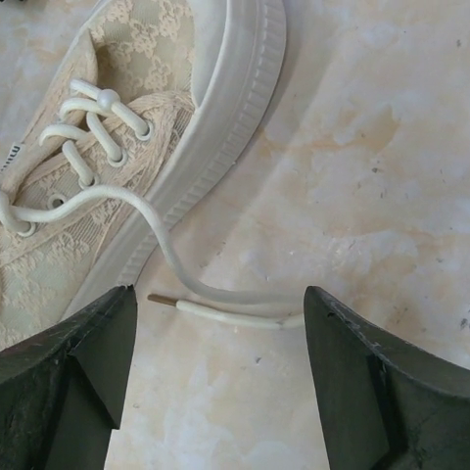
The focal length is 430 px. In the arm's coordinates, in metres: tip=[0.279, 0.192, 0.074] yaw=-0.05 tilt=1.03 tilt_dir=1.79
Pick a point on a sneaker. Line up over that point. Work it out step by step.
Sneaker: pixel (146, 119)
Where the gripper would land: (271, 292)
Gap right in the image ≈ -0.038 m
Gap up in the image ≈ 0.072 m
Image right, in the arm's axes = (cos(yaw), sin(yaw)) = (cos(-0.05), sin(-0.05)) = (0.999, -0.050)
Image up, in the arm's axes = (-sin(yaw), cos(yaw)) = (0.050, 0.999)
Move = gap right × image right + gap up × image up = -0.038 × (0.999, -0.050) + 0.072 × (0.050, 0.999) = (-0.034, 0.074) m
New position = tip + move = (0.279, 0.192) + (-0.034, 0.074) = (0.245, 0.266) m
Length of the move = √((-0.034)² + 0.074²) = 0.081 m
Lined up to begin with (within 0.02 m)? 0.081 ≥ 0.02, so no
